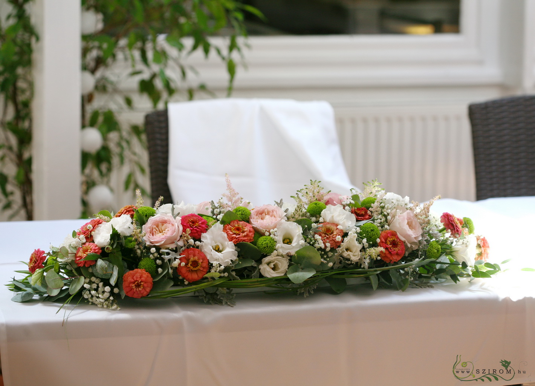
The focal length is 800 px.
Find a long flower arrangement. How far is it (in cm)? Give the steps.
Location: (258, 247)
Edge pixels: (7, 285), (479, 236)
Size in the image = √((479 - 7)² + (285 - 236)²) = 475 px
Real size ≈ 73.0 cm
Distance from the camera = focal length · real size / size in the image = 800 · 73.0 / 475 = 122.9 cm
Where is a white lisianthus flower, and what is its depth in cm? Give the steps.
Location: (217, 246)
Edge pixels: (207, 230), (229, 263)
Size in the image = √((229 - 207)² + (263 - 230)²) = 40 px
Real size ≈ 6.0 cm
Distance from the camera = focal length · real size / size in the image = 800 · 6.0 / 40 = 120.0 cm
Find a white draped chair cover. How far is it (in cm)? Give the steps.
Location: (252, 148)
Edge pixels: (169, 150), (339, 148)
Size in the image = √((339 - 169)² + (150 - 148)²) = 170 px
Real size ≈ 48.9 cm
Distance from the camera = focal length · real size / size in the image = 800 · 48.9 / 170 = 230.1 cm
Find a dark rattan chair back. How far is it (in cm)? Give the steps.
Location: (158, 153)
Edge pixels: (156, 112), (164, 202)
Size in the image = √((164 - 156)² + (202 - 112)²) = 90 px
Real size ≈ 25.5 cm
Distance from the camera = focal length · real size / size in the image = 800 · 25.5 / 90 = 226.7 cm
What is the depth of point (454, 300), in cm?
124.5
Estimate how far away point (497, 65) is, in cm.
330.4
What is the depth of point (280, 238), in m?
1.234
